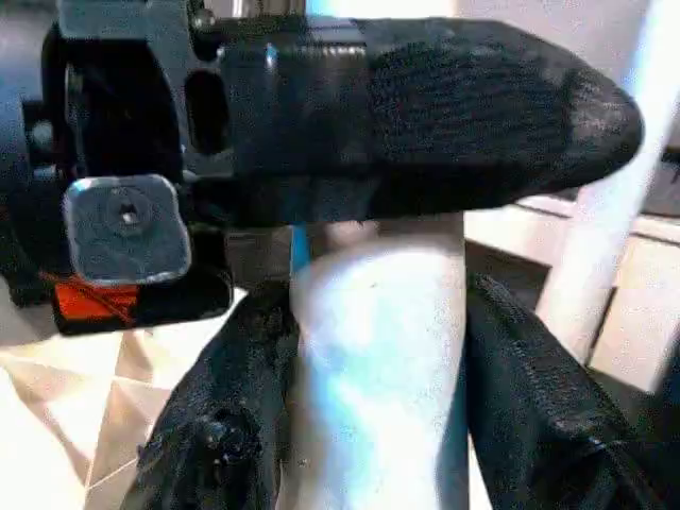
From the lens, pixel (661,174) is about 61.1 centimeters away.
